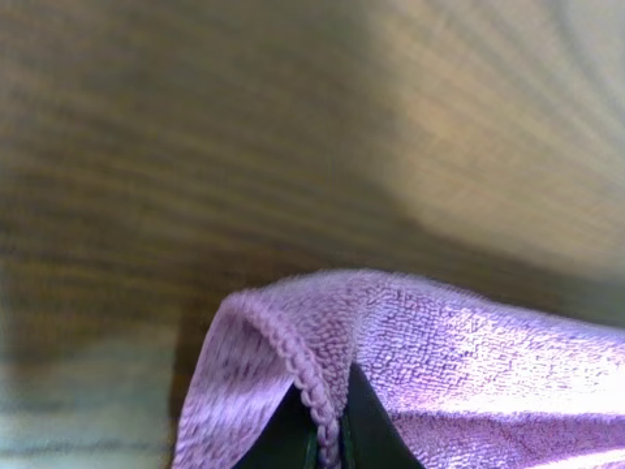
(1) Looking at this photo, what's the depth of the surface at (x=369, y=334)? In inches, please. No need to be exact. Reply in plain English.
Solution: Along the camera's viewing axis, the surface at (x=369, y=334) is 5 in out.
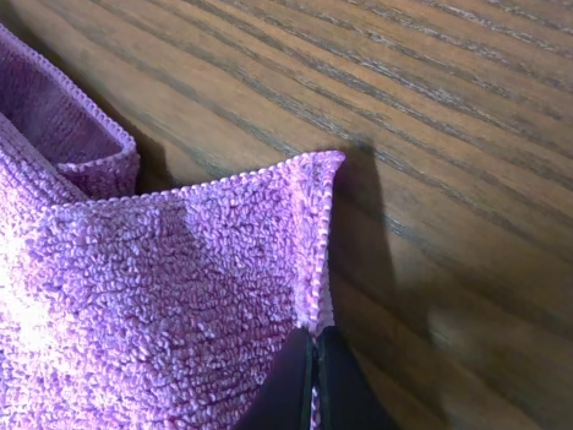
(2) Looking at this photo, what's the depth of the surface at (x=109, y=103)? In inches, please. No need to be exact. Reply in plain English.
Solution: Along the camera's viewing axis, the surface at (x=109, y=103) is 6 in out.
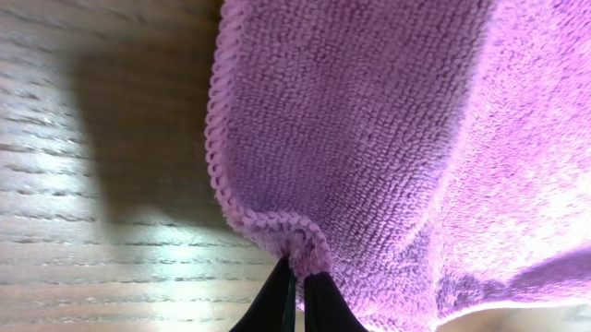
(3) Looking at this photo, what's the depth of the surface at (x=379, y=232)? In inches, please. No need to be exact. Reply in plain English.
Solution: Along the camera's viewing axis, the surface at (x=379, y=232) is 4 in out.
